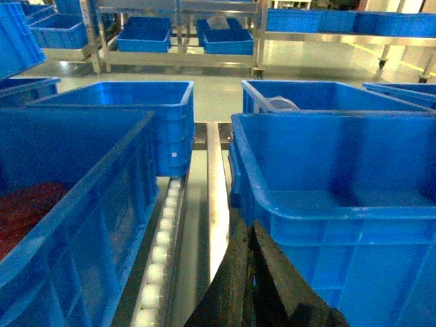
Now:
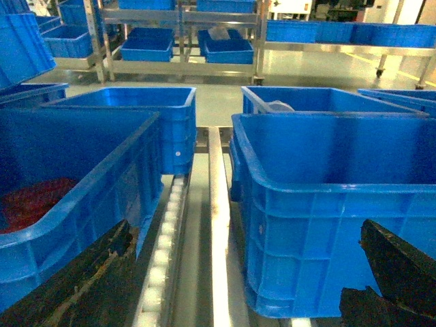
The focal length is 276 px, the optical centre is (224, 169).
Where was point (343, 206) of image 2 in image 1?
[360, 233]
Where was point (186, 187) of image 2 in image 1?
[183, 189]
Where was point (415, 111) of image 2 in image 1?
[426, 109]
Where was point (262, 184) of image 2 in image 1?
[267, 208]
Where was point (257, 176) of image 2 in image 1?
[260, 195]
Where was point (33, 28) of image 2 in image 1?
[20, 19]
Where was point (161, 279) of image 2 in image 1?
[155, 300]
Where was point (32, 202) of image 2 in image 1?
[16, 212]
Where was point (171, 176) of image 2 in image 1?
[167, 178]
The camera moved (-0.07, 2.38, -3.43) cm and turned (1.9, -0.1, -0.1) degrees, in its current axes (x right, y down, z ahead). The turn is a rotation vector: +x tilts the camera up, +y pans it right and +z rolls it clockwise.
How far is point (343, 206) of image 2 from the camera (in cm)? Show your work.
Same point in image 1: (360, 233)
Lens distortion: small
Without the rotation = (360, 233) rotated by (-1.9, 0.1, 0.1) degrees = (362, 243)
Shift in y = 243 - 206 = 37 px
Pixels from centre = 243 - 169 = 74 px
Depth = (focal length * move down - pixels from centre * move ahead) / shift = (276 * 2.38 - 74 * (-3.43)) / 37 = (656.88 - (-253.82)) / 37 = 910.7 / 37 = 24.6 cm
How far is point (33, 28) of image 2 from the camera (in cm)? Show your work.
Same point in image 1: (20, 19)
Lens distortion: small
Without the rotation = (20, 19) rotated by (-1.9, 0.1, 0.1) degrees = (24, 30)
Shift in x = 24 - 33 = -9 px, too small to triangulate
Estimated depth: about 80.3 cm
